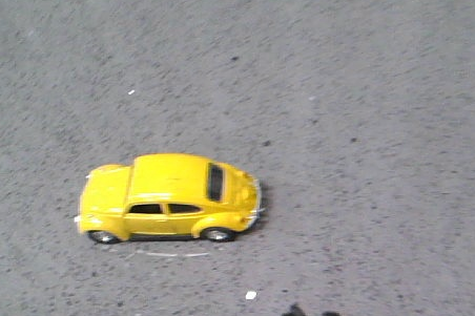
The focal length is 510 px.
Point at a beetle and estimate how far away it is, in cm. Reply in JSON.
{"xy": [168, 199], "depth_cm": 29.2}
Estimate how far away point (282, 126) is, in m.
0.361
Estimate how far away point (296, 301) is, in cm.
29.0
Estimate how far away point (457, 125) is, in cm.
35.4
